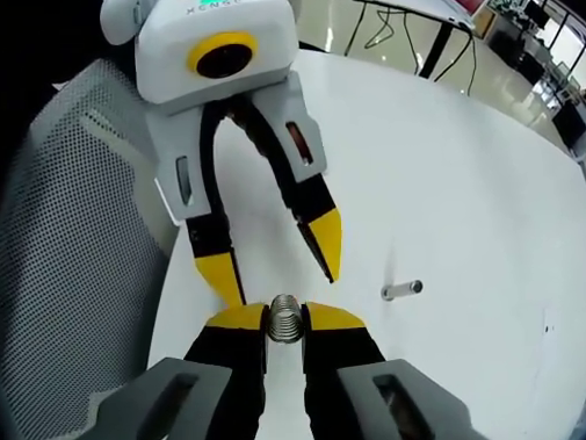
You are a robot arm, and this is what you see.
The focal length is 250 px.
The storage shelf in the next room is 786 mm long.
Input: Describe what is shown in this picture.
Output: A gripper with yellow fingertips holds a small metal spring over a white table, with another robot gripper facing it and a small metal cylinder lying nearby.
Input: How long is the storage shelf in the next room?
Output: The storage shelf in the next room is 786 mm long.
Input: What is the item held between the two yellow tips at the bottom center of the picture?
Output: A metal coil spring
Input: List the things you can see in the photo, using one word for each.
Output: Grippers, spring, pin, table, chair, cables, floor
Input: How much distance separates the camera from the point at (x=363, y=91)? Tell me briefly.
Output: Around 35.0 cm.
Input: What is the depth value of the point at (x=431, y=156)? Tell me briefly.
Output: 31.0 cm.
